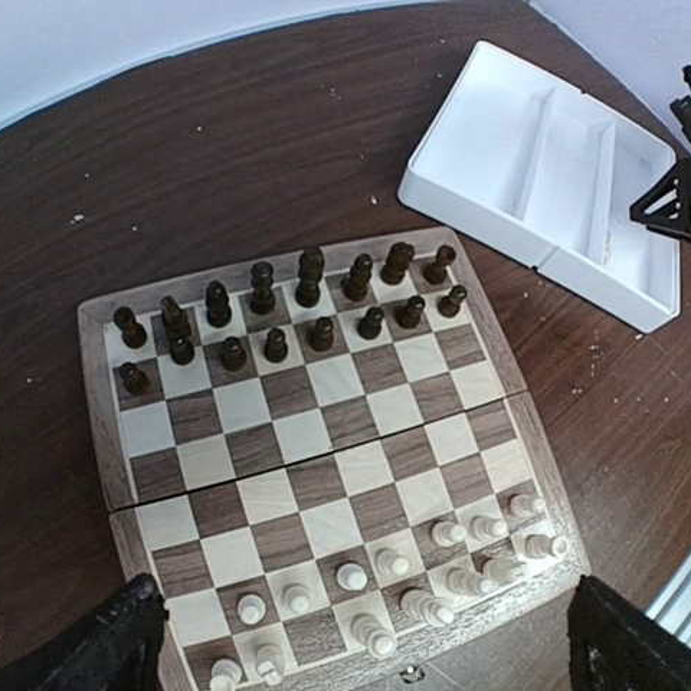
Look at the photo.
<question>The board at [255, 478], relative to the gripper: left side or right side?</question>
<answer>left</answer>
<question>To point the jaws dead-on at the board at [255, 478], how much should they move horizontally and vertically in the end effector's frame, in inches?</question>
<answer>left 2.6 inches / down 3.6 inches</answer>
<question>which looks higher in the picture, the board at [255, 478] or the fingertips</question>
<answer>the board at [255, 478]</answer>
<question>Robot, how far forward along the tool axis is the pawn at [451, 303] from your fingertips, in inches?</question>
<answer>10.1 inches</answer>
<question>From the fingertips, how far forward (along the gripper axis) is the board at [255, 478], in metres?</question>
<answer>0.160 metres</answer>
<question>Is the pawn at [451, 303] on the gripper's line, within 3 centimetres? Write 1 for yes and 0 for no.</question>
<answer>0</answer>
